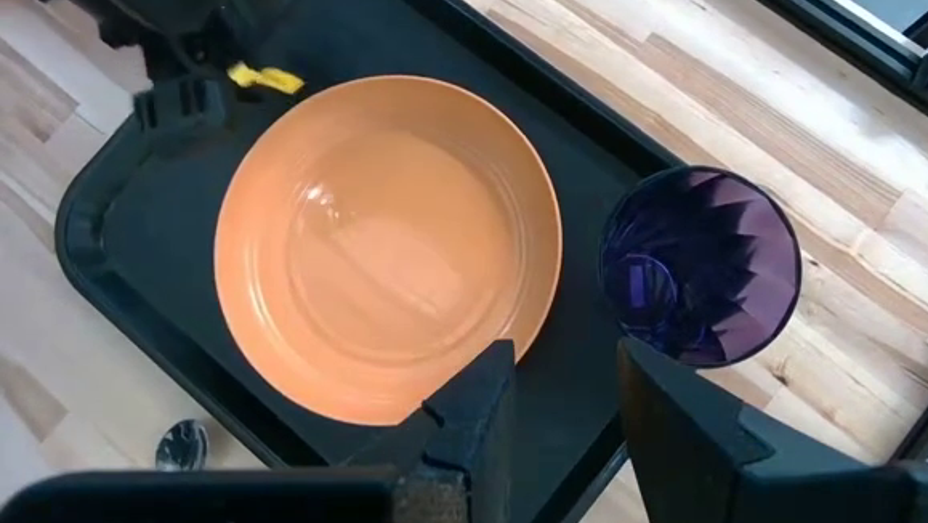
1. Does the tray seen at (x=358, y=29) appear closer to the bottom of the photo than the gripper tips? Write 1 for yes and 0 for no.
0
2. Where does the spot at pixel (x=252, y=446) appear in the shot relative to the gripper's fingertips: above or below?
below
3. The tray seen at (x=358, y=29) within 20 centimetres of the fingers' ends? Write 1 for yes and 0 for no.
0
